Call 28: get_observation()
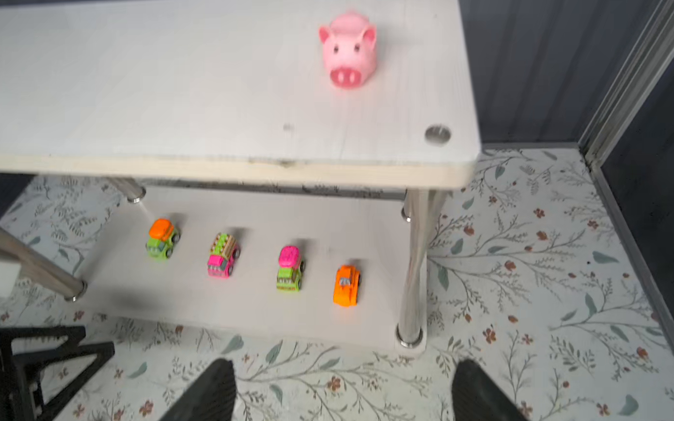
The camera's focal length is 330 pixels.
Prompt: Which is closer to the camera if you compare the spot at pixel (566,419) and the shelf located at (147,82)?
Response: Closer: the shelf located at (147,82)

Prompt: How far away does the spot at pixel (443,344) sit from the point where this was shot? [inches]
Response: Depth: 17.1 inches.

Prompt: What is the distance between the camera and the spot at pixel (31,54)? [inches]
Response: I'd say 10.6 inches.

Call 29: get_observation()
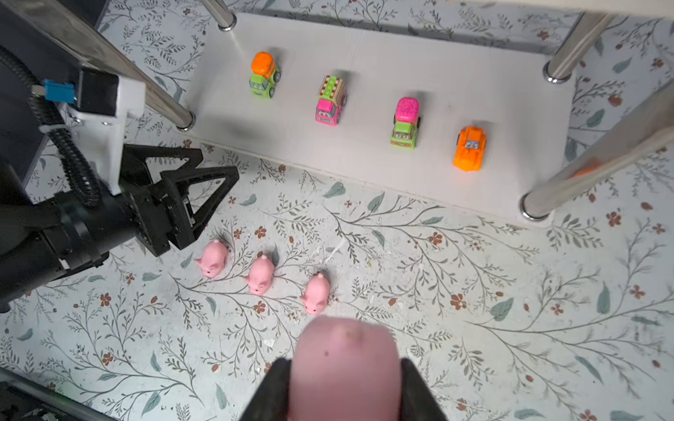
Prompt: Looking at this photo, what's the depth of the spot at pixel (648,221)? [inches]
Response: Approximately 14.9 inches.

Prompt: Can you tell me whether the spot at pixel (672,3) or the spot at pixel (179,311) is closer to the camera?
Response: The spot at pixel (672,3).

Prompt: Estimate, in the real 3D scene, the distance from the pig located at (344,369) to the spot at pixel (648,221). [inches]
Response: 18.7 inches or so.

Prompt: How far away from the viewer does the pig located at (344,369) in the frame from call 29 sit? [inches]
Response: The pig located at (344,369) in the frame from call 29 sits about 3.0 inches away.

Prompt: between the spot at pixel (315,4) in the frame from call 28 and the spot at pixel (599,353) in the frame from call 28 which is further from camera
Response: The spot at pixel (599,353) in the frame from call 28 is farther.

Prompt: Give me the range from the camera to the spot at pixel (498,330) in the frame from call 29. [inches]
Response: Roughly 15.3 inches from the viewpoint.

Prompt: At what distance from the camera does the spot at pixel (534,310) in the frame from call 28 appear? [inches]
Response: About 17.3 inches from the camera.

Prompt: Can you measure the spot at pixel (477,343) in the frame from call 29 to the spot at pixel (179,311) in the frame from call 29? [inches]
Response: Just about 15.7 inches.

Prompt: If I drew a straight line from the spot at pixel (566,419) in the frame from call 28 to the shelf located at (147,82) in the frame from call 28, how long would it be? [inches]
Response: They're about 20.1 inches apart.

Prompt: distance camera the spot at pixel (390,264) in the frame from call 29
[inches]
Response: Its depth is about 17.0 inches.

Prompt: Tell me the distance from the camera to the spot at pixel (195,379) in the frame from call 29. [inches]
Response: Somewhere near 17.9 inches.

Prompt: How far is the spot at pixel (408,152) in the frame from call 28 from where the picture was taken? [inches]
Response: That's 6.0 inches.

